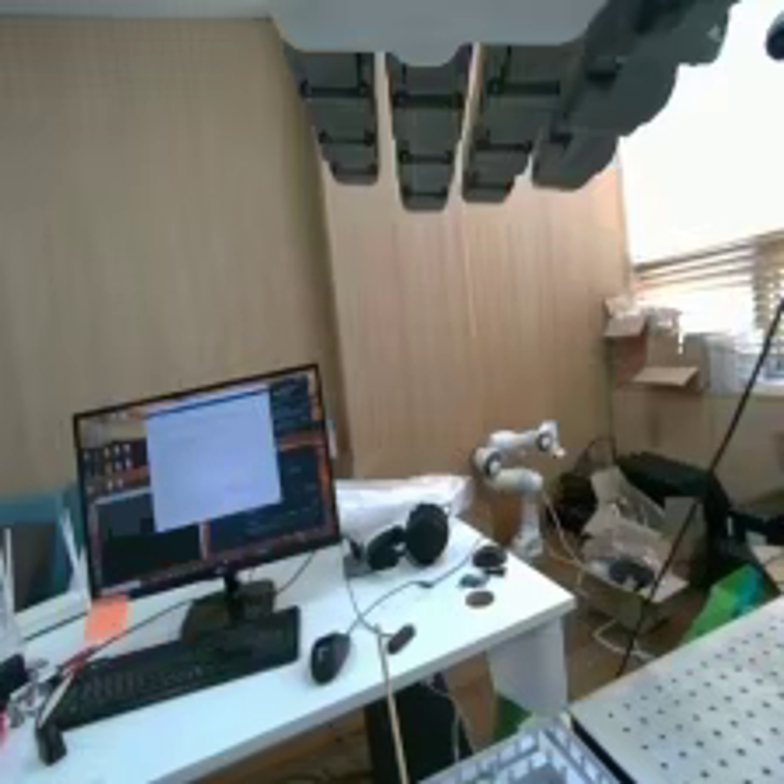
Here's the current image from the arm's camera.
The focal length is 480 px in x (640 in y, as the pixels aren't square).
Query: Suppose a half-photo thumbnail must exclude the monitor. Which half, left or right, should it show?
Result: right
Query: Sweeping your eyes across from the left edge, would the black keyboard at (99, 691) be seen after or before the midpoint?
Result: before
